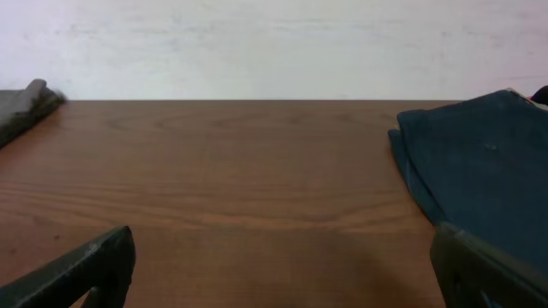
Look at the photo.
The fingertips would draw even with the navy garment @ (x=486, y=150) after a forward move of 0.275 meters.
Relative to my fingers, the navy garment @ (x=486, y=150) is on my right.
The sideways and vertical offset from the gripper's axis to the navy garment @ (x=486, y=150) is 0.263 meters to the right and 0.103 meters down.
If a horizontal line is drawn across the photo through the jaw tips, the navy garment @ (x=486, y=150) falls above it.
